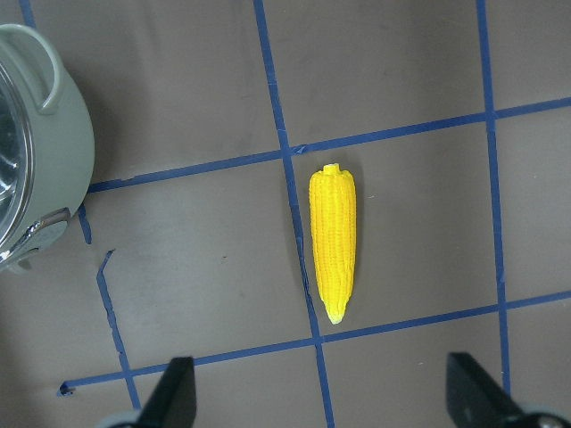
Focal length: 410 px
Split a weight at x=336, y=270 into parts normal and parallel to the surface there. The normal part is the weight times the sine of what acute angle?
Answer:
80°
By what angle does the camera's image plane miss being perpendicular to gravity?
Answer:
12°
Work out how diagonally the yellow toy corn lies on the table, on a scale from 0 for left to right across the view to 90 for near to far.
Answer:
88°
